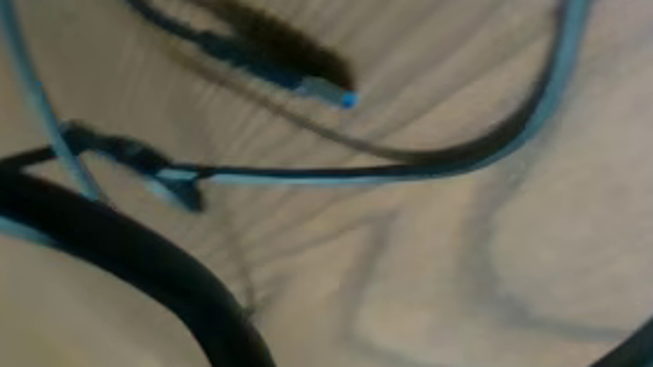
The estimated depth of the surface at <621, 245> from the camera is 18.8 cm.
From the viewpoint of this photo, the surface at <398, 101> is 19.5 cm away.
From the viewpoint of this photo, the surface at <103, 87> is 28.5 cm away.
